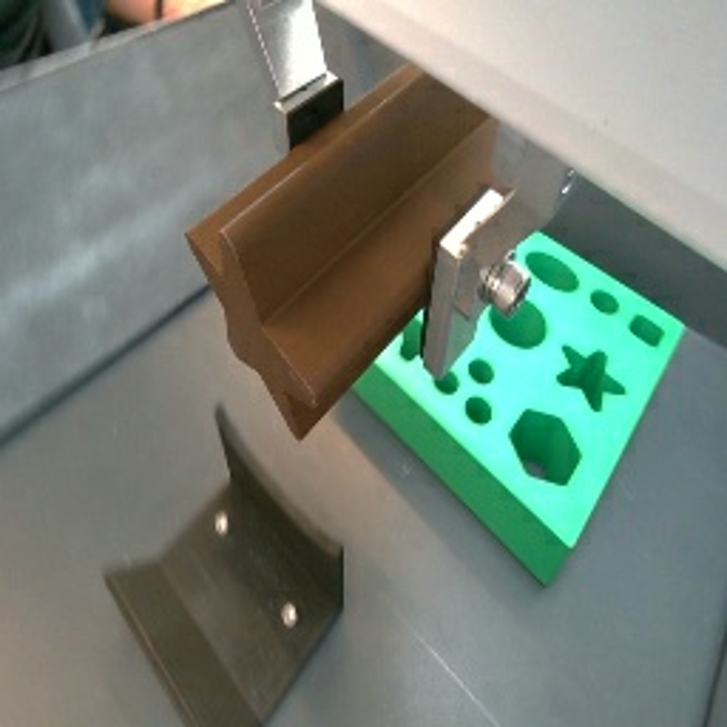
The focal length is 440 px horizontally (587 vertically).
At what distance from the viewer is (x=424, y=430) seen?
1.180 ft

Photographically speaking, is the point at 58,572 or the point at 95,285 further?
the point at 95,285

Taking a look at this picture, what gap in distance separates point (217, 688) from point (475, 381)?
0.263 m

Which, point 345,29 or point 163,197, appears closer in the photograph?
point 163,197

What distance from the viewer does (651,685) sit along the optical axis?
0.966 ft

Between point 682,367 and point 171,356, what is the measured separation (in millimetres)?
512

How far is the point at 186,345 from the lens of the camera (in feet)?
1.458

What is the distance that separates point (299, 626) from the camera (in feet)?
0.993

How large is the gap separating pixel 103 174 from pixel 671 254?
58.9cm

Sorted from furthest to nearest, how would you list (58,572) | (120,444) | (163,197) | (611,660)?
(163,197) > (120,444) > (58,572) > (611,660)

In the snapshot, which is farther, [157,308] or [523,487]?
[157,308]

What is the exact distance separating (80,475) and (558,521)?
14.67 inches

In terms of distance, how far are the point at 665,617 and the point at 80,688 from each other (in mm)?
405

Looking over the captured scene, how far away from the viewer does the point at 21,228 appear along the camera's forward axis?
397mm

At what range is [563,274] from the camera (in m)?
0.450

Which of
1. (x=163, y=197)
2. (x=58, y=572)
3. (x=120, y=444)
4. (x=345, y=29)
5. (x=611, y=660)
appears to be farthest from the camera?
(x=345, y=29)

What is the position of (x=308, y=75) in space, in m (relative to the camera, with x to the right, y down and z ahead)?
(-0.015, -0.067, 0.137)

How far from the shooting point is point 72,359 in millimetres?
408

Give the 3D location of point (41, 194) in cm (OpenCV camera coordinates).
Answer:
(-29.2, -11.8, 40.8)

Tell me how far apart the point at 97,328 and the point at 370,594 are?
1.033ft

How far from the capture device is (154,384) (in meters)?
0.417

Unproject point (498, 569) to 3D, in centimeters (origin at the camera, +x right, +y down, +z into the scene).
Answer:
(10.8, 11.7, 33.3)

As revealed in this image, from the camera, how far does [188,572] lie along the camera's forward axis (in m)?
0.320
